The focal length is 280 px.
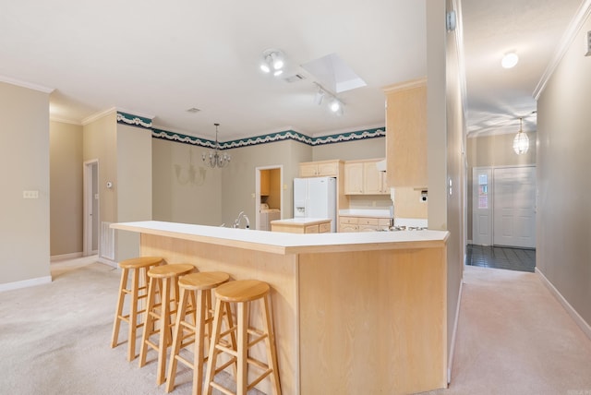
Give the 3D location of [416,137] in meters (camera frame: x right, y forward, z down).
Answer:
(1.17, 2.68, -0.58)

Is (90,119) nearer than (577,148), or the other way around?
(577,148)

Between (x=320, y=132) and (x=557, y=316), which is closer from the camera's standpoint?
(x=557, y=316)

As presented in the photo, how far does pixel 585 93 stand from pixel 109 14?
398 cm

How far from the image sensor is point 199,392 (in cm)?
151

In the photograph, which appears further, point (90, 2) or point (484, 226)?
point (484, 226)

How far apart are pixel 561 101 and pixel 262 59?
3118 mm

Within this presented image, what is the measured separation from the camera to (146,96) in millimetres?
4012

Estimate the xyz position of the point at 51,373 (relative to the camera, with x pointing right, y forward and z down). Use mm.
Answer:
(-1578, 1789, 1136)

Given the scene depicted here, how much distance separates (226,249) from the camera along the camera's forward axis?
1.81 meters

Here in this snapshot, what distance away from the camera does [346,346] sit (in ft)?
4.91

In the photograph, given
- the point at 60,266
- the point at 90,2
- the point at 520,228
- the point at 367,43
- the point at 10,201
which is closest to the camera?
the point at 90,2

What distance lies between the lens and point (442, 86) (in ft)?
5.77

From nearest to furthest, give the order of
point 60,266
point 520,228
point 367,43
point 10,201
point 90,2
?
point 90,2 → point 367,43 → point 10,201 → point 60,266 → point 520,228

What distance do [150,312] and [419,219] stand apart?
2.74 m

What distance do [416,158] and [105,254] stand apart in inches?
200

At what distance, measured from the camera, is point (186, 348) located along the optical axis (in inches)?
81.6

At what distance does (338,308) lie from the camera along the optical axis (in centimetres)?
149

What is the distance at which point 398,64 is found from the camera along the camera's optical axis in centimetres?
304

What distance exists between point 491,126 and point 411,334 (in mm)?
6027

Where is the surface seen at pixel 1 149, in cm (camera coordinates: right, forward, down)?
(-358, 337, -59)

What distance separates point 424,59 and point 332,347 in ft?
9.60

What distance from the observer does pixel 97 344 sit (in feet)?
6.98
